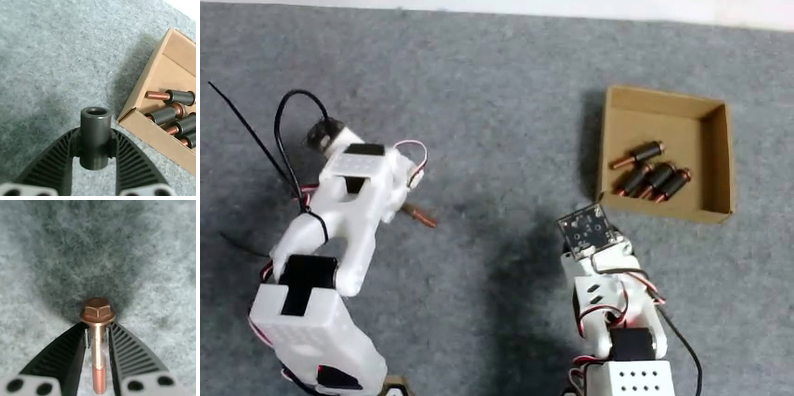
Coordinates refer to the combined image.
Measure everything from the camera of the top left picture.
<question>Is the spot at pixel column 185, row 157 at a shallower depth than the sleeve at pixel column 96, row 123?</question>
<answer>No.</answer>
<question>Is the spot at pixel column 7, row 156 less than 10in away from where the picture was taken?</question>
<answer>Yes.</answer>
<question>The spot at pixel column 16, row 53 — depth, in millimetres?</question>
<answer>193mm.</answer>
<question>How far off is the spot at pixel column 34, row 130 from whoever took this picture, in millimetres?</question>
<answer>164mm.</answer>
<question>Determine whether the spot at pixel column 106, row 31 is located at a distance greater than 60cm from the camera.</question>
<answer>No.</answer>
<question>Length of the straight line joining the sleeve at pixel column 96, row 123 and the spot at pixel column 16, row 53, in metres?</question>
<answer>0.135m.</answer>
